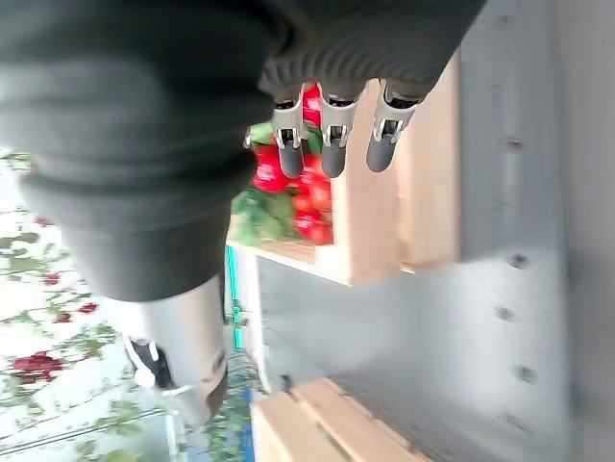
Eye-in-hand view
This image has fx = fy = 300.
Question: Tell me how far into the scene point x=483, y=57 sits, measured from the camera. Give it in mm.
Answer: about 250mm

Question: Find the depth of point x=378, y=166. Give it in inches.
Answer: about 6.5in

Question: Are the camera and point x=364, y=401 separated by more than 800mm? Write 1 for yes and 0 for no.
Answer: 0

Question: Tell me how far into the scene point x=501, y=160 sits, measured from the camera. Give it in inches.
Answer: about 9.8in

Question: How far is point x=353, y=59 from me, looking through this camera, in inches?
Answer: about 3.0in

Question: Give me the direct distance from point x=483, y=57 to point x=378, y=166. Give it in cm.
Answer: about 17.8cm

